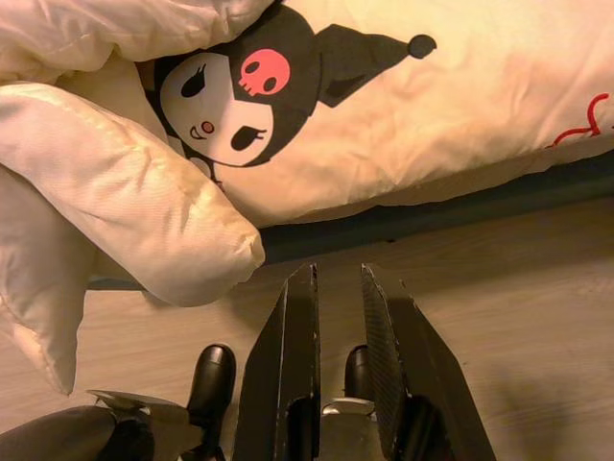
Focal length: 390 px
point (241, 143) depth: 31 cm
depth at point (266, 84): 31 cm
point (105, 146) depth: 19 cm
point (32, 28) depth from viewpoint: 20 cm
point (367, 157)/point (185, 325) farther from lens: point (185, 325)
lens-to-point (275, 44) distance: 32 cm
